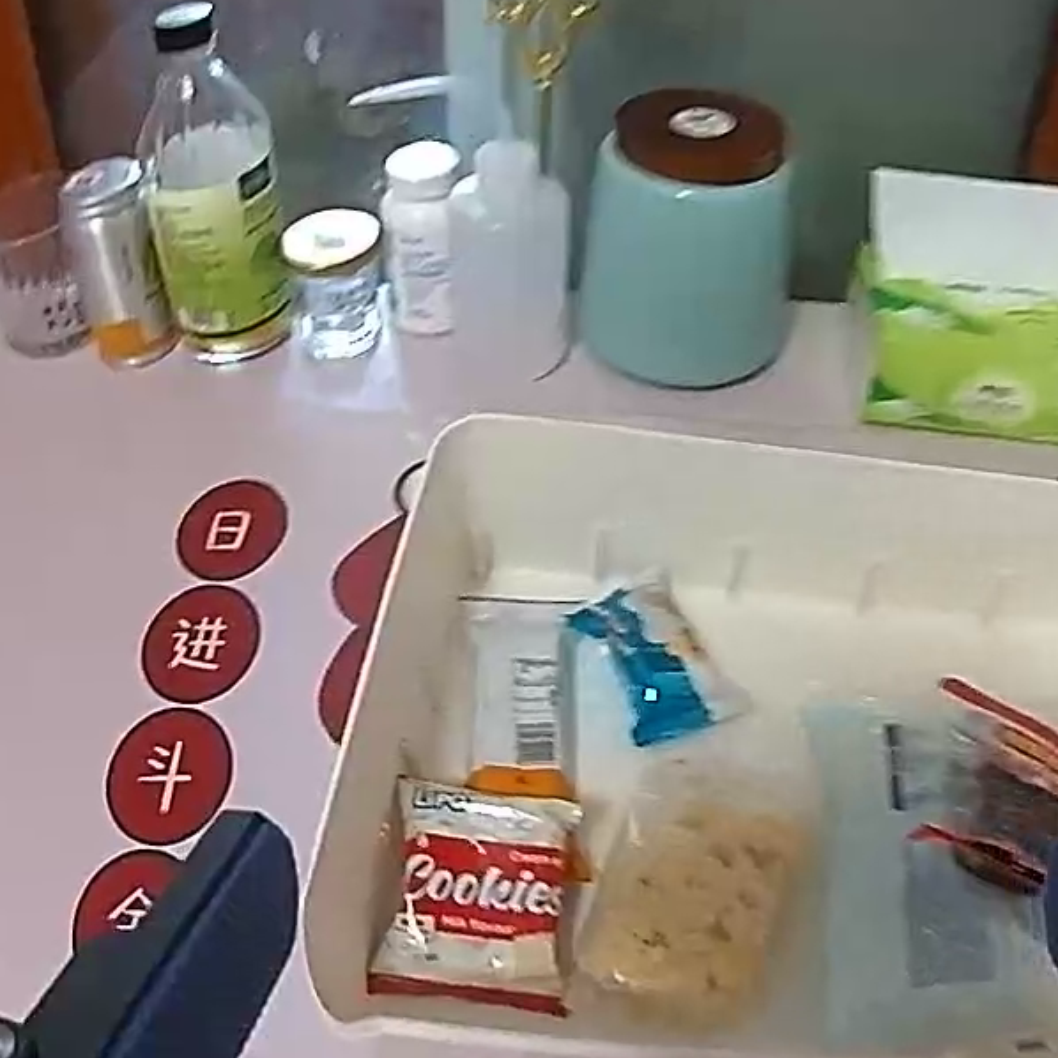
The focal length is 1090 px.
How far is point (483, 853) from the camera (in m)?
0.357
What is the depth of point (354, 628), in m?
0.457
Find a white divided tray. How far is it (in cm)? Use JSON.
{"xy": [827, 574], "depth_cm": 46.7}
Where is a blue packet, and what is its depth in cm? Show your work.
Position in the image: (660, 662)
Edge pixels: (615, 587), (697, 734)
Apparent span = sqrt((697 - 615)^2 + (734 - 587)^2) = 168 px
Real span ≈ 6.8 cm
Distance = focal length * real span / apparent span = 1090 * 6.8 / 168 = 44.1 cm
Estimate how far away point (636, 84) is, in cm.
57.1
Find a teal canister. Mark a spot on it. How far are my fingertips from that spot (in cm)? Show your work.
Where the fingertips would meet: at (655, 823), depth ≈ 13.1 cm
Teal canister: at (689, 206), depth ≈ 49.4 cm
Ahead = object depth - fingertip depth = 49.4 - 13.1 = 36.3 cm
Right of the fingertips ≈ 1.5 cm
Down from the fingertips ≈ -19.1 cm
Total distance = sqrt(ahead^2 + right^2 + down^2) = sqrt(36.3^2 + 1.5^2 + (-19.1)^2) = 41.0 cm
